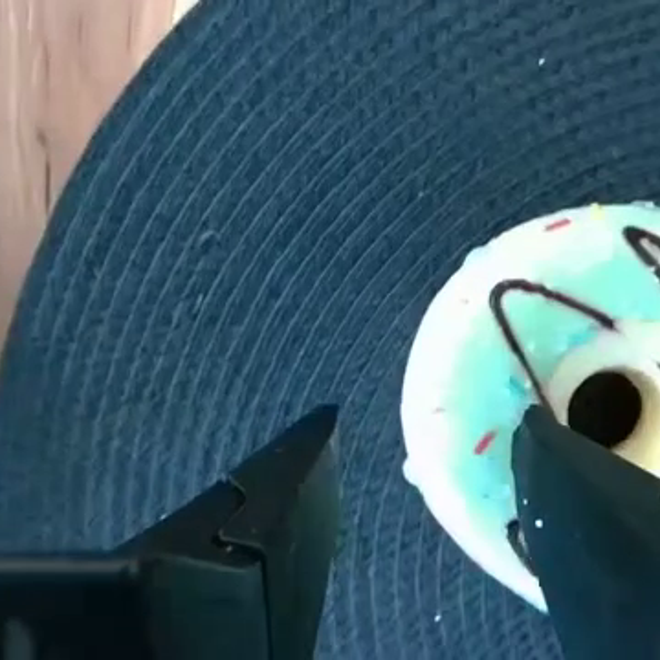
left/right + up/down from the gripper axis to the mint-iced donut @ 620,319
3.4 cm to the right, then 2.1 cm up

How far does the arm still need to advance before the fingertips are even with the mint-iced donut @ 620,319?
About 0.8 cm

